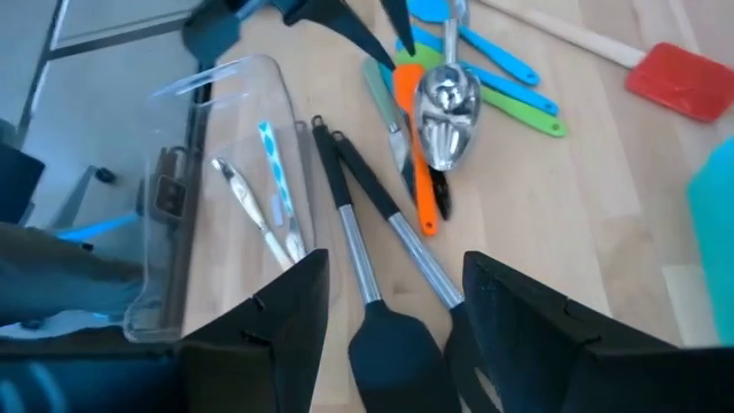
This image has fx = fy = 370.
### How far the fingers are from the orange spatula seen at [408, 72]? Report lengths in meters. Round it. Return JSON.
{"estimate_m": 0.37}

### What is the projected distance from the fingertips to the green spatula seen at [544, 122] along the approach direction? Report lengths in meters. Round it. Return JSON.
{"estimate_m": 0.29}

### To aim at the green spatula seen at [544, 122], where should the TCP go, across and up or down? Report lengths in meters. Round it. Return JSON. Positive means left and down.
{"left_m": -0.17, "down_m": 0.00}

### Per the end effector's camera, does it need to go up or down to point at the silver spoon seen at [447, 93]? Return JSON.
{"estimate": "up"}

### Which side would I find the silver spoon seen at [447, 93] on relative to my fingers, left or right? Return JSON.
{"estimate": "right"}

